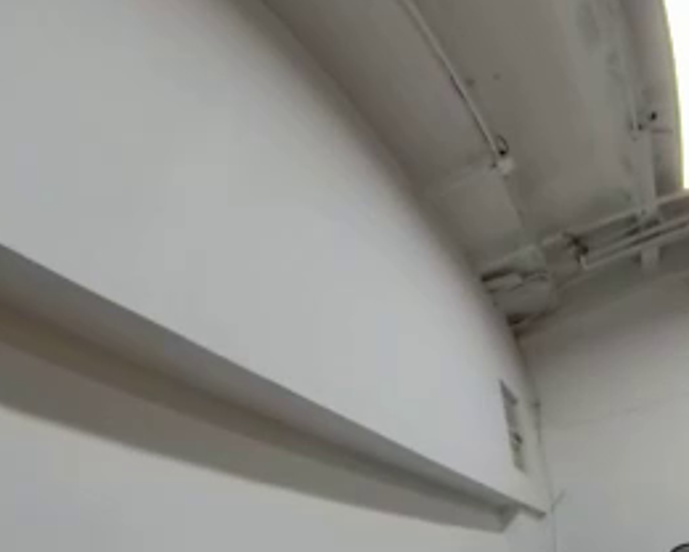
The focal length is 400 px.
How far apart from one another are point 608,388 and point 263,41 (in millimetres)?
3006

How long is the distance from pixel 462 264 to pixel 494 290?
1.768 feet

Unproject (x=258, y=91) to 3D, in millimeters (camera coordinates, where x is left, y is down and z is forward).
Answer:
(261, -582, 1251)

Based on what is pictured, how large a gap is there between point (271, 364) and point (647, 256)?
3.230 m

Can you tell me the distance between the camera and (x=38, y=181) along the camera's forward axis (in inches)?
20.86

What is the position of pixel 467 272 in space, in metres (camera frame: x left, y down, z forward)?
(-0.803, -0.045, 2.607)

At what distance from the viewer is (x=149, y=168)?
28.81 inches

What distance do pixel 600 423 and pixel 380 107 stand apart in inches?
99.51

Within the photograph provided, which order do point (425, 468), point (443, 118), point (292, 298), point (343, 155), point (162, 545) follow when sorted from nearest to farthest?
point (162, 545) → point (292, 298) → point (425, 468) → point (343, 155) → point (443, 118)

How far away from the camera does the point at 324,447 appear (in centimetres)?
100.8

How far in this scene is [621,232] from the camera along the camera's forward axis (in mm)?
2633

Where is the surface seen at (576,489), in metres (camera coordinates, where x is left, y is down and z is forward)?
(-1.667, 1.409, 2.289)

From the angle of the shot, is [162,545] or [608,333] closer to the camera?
[162,545]

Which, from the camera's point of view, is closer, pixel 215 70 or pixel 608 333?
pixel 215 70

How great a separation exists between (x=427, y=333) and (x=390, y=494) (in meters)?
0.646

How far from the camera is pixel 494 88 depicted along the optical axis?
210.0 centimetres

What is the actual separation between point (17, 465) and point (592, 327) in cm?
350.6

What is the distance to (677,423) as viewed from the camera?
215.4cm

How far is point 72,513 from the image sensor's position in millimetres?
464

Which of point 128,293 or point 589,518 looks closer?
point 128,293

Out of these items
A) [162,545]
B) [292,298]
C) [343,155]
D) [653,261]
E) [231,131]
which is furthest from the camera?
[653,261]

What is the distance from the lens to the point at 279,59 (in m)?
1.519

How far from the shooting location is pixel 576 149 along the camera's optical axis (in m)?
2.309
